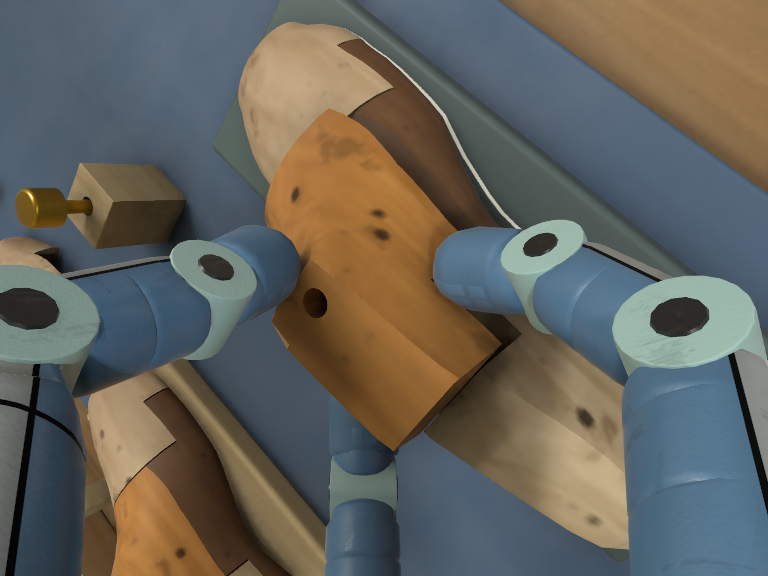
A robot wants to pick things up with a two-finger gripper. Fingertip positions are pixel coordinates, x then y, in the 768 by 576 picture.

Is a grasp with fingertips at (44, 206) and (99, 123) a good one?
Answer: No

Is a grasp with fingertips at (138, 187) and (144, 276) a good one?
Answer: No

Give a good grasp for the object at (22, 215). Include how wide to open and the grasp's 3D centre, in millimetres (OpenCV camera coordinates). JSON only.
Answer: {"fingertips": [[90, 162], [100, 247]], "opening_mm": 38, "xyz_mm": [-131, -38, 257]}

